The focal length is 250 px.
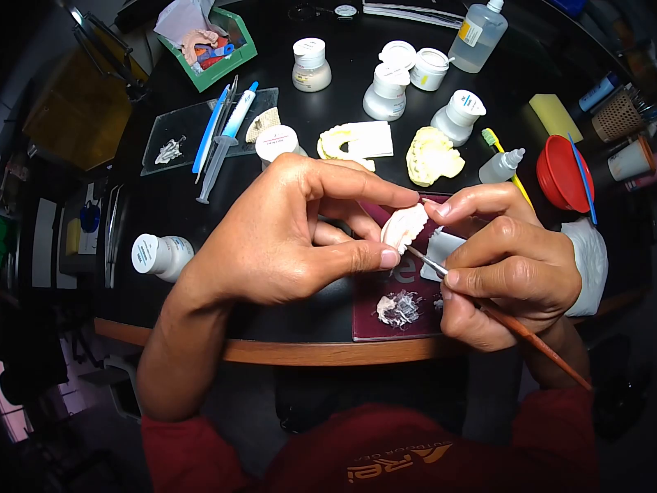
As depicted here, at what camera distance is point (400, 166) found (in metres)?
0.255

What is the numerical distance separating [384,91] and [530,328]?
9.93 inches

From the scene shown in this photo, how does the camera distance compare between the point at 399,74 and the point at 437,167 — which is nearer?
the point at 399,74

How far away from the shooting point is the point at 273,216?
128mm

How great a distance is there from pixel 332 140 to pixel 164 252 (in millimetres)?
202

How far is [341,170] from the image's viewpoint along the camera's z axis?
0.140 m

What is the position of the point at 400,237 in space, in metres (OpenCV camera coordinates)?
(0.048, -0.006, 0.162)

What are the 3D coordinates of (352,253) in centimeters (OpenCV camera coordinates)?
(1.4, 0.4, 14.5)

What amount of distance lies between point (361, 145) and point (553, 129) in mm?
321

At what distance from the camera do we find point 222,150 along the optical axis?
250mm

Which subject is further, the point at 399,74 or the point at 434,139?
the point at 434,139

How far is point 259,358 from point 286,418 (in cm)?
30.9

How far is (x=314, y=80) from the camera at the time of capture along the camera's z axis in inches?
10.26

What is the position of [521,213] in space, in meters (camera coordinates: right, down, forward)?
(0.112, -0.020, 0.115)

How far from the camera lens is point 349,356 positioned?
228 mm

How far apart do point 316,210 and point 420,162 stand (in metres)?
0.134

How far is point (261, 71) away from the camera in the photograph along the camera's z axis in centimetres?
31.0

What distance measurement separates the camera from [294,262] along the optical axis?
5.07 inches

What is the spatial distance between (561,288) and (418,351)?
0.165 m

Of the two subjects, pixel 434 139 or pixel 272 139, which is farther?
pixel 434 139

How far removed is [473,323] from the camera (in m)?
0.125
